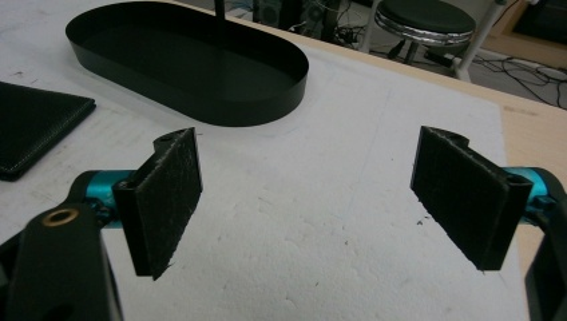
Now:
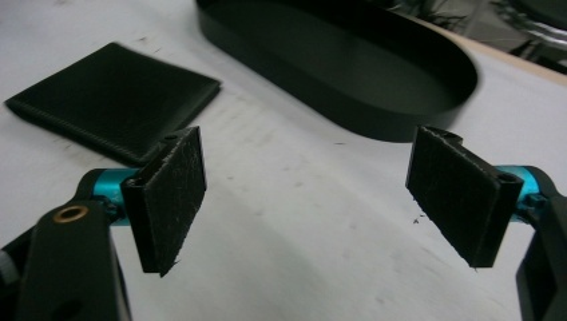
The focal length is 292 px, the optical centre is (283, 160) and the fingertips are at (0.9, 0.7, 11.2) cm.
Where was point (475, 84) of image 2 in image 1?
[307, 71]
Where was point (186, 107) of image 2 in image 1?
[59, 124]
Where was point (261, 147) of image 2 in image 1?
[130, 147]
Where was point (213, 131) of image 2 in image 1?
[87, 140]
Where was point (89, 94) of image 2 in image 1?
out of view
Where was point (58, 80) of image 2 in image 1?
out of view
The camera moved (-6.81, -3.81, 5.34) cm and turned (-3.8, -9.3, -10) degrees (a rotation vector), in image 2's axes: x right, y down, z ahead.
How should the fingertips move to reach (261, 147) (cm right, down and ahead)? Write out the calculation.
In image 1: (130, 147)
Lens distortion: small
Without the rotation = (130, 147) rotated by (3.8, 9.3, 10) degrees = (191, 108)
Parallax in x = 191 - 261 = -70 px
Pixels from centre = 191 - 283 = -92 px
Depth = (focal length * move right - pixels from centre * move ahead) / parallax = (292 * (-6.81) - (-92) * 5.34) / (-70) = (-1988.52 - (-491.28)) / (-70) = -1497.24 / (-70) = 21.4 cm
Right of the camera = (x - centre x) * depth / focal length = (261 - 283) * 21.4 / 292 = -1.6 cm
Down from the camera = (y - centre y) * depth / focal length = (147 - 160) * 21.4 / 292 = -1.0 cm
From the fingertips = (right, down, depth) - fingertips = (-1.6, -1.0, 21.4) - (0.9, 0.7, 11.2) = (-2.5, -1.7, 10.2) cm
Between the fingers? no
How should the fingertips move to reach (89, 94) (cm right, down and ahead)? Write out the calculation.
In image 1: out of view, so can't triangulate
Depth by eye ~ 21.1 cm
Right of the camera ~ -14.2 cm
Down from the camera ~ -4.8 cm
From the fingertips = (right, down, depth) - fingertips = (-14.2, -4.8, 21.1) - (0.9, 0.7, 11.2) = (-15.1, -5.5, 9.9) cm
Between the fingers? no
